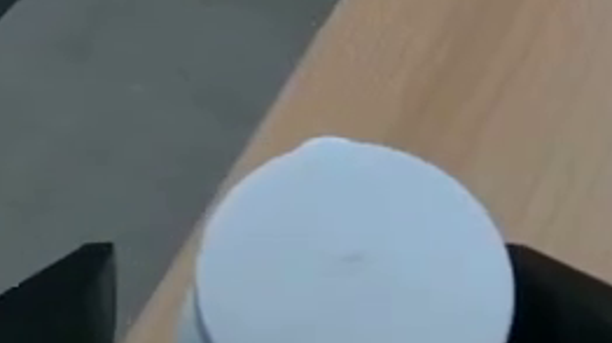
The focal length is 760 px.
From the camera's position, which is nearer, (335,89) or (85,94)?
(335,89)

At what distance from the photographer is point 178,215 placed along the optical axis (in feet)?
4.439

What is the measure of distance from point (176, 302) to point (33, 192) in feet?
4.261

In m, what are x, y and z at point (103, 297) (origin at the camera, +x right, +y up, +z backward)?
(-0.026, -0.016, -0.094)

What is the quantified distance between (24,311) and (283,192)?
0.106 ft

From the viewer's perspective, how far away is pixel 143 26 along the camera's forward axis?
1.618 metres

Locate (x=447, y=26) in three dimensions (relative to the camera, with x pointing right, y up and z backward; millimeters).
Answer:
(40, 42, -220)

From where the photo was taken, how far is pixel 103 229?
1.337 metres

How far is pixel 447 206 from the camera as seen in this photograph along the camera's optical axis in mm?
91

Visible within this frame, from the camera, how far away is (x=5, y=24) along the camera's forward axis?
1.622m

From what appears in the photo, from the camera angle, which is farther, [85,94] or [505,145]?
[85,94]

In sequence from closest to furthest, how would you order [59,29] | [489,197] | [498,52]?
1. [489,197]
2. [498,52]
3. [59,29]

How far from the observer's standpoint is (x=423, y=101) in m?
0.204

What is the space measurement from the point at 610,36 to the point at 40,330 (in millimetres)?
190

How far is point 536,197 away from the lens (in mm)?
189

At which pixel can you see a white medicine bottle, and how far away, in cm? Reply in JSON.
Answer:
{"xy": [358, 313], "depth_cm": 8.4}

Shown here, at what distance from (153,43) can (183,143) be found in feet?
0.915

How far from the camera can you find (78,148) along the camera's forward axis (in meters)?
1.437
